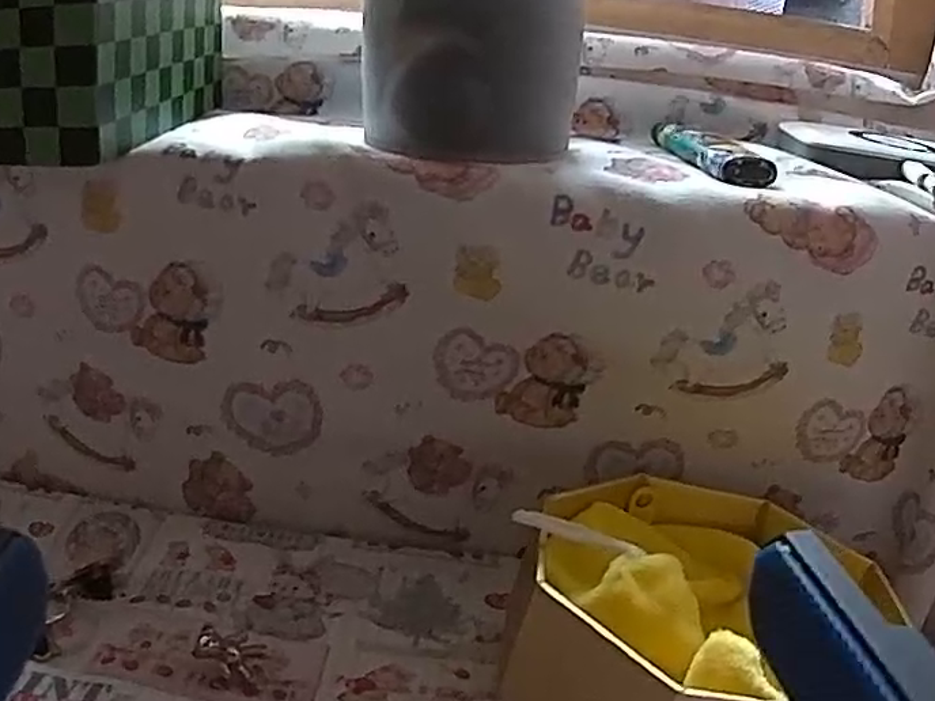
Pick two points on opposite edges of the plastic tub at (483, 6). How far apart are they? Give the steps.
Physical span ≈ 7.8 cm
Endpoints: (363, 6), (585, 6)
Apparent span = 585 - 363 = 222 px
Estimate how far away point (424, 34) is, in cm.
27.3
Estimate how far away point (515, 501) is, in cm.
30.2
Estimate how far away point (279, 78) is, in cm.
37.3
